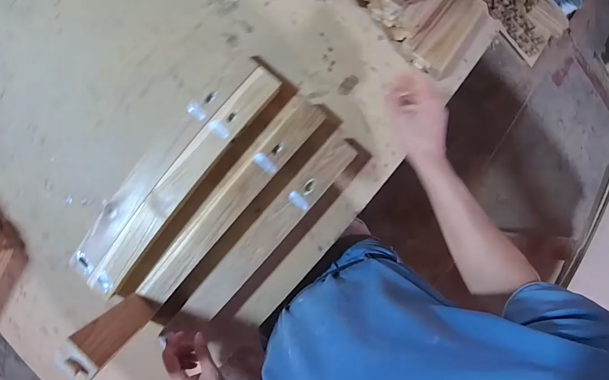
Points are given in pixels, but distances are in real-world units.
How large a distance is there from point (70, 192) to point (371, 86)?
575 mm

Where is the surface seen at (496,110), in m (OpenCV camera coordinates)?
(1.003, -0.400, 1.590)

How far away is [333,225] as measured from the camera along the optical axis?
1.870ft

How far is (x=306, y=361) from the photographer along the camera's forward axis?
1.187 ft

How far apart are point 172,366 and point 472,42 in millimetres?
776

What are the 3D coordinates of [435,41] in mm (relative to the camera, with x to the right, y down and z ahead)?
(236, -266, 558)

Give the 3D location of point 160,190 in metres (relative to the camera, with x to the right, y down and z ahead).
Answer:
(-0.219, 0.005, 0.500)

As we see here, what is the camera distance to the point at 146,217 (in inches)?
19.62

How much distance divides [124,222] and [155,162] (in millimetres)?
108

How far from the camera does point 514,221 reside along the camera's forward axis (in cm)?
155.9

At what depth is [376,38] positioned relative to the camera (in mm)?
590

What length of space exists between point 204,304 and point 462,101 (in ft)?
5.014

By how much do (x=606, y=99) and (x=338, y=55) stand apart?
242.0cm

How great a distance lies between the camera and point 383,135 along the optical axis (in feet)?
1.924

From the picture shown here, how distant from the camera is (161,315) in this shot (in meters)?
0.541

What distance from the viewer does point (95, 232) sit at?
1.599ft

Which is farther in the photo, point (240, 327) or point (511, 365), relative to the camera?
point (240, 327)

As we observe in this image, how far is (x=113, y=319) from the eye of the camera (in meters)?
0.381

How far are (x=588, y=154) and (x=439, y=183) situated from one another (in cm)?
201.6
